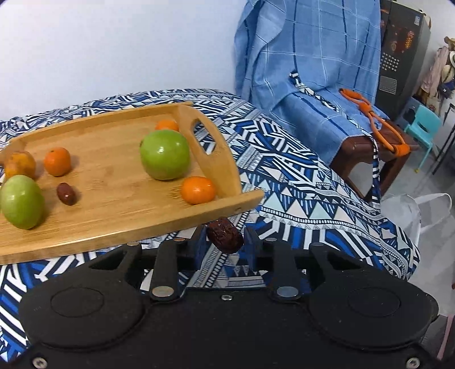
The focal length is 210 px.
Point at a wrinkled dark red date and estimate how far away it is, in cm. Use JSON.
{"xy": [224, 234], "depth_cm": 13.9}
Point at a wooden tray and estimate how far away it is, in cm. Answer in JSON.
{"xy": [119, 227], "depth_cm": 17.0}
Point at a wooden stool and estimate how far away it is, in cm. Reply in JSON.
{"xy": [367, 148], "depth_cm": 39.1}
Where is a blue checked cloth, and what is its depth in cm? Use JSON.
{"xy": [312, 71], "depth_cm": 57.7}
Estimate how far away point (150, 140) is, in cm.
21.6
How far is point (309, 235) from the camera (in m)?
0.234
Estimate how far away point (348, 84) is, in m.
0.717
